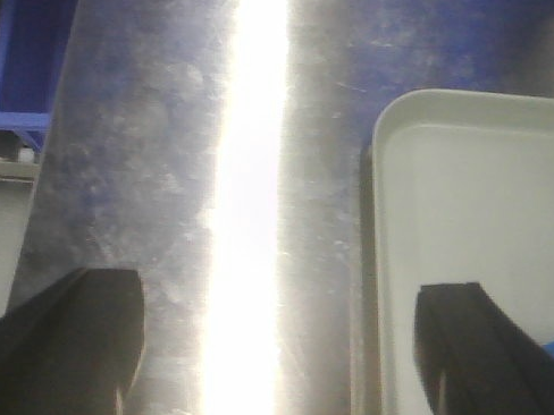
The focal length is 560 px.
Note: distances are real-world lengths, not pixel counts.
A straight line from the point at (320, 14) to the point at (59, 311) would be 24.8cm long.
A straight line from the point at (360, 316) to the point at (116, 341) would be 15.2cm long.
A straight line from the point at (361, 153) to the point at (488, 227) would be 6.7cm long.
The photo places the point at (360, 316) at a depth of 23.7cm.
Comparing the point at (309, 302) with the point at (320, 14), the nearer to the camera is the point at (309, 302).
